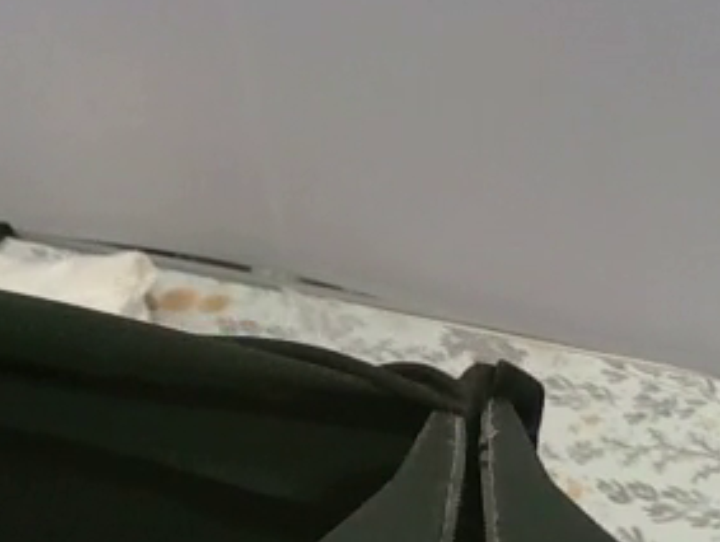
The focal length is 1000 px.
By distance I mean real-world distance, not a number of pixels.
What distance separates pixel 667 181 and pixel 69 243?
26.06 inches

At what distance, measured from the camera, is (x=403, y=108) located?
0.821 metres

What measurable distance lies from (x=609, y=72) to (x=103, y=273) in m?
0.479

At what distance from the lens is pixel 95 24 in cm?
90.7

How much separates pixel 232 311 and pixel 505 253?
27.2 centimetres

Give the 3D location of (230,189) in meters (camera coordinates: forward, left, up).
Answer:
(0.973, 0.121, 0.077)

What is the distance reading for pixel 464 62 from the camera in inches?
30.22

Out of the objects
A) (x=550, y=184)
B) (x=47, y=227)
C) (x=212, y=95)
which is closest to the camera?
(x=550, y=184)

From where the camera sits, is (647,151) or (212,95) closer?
(647,151)

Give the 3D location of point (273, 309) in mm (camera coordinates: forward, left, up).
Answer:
(963, 80, -36)

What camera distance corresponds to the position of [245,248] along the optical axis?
101.9cm

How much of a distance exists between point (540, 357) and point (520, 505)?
782 millimetres

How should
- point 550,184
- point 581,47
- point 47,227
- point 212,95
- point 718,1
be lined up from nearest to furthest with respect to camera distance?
point 718,1
point 581,47
point 550,184
point 212,95
point 47,227

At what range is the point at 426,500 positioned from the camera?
0.101 m

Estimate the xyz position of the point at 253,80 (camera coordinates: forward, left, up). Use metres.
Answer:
(0.874, 0.089, 0.163)

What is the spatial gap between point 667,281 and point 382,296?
0.929 ft

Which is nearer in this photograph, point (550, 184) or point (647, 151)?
point (647, 151)

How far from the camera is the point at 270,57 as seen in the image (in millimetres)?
849

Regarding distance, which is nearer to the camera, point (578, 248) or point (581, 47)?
point (581, 47)

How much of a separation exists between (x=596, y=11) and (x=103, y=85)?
0.477m

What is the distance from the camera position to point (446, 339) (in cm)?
90.0

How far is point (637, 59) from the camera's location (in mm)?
701

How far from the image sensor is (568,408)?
2.676 ft
